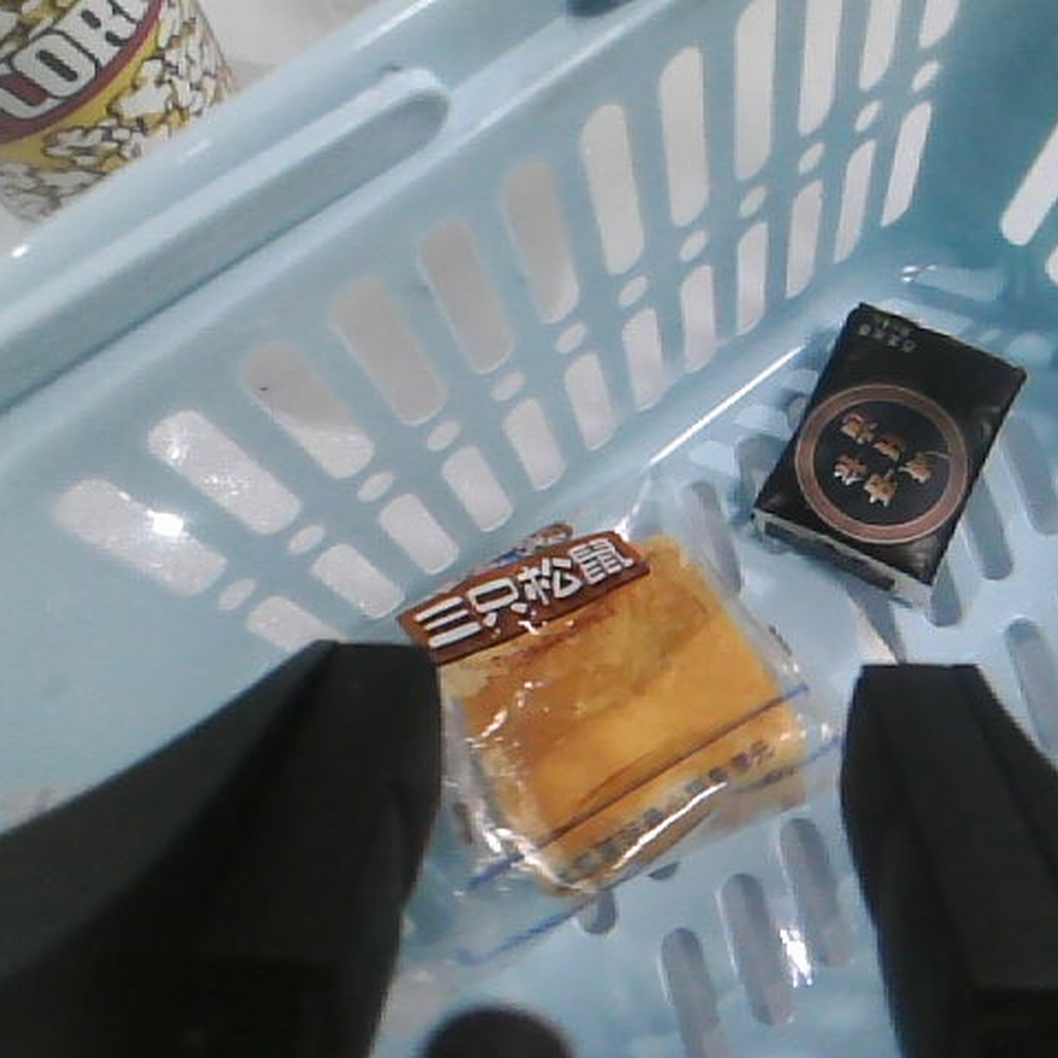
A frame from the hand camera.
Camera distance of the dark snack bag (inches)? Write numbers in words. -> twelve inches
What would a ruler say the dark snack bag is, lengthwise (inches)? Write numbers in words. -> three inches
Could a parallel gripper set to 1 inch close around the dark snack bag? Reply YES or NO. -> NO
